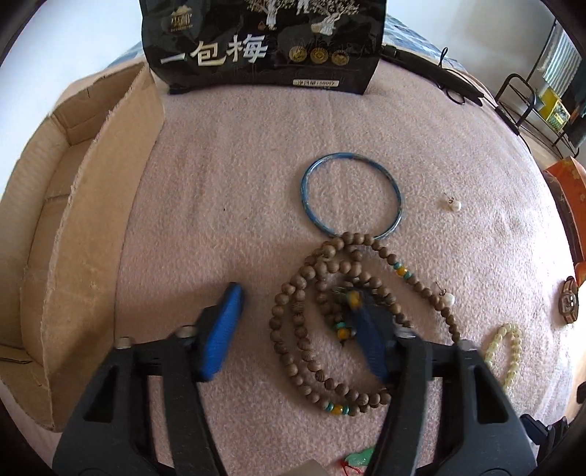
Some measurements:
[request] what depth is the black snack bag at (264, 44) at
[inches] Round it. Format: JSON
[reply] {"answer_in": 6}
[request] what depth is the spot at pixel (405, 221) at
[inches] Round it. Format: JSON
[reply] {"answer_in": 5}
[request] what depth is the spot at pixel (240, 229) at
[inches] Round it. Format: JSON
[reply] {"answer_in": 5}
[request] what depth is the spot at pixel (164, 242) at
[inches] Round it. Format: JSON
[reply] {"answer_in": 5}
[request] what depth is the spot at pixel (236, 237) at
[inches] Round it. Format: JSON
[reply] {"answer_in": 5}
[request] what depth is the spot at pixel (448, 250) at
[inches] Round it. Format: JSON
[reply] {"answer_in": 5}
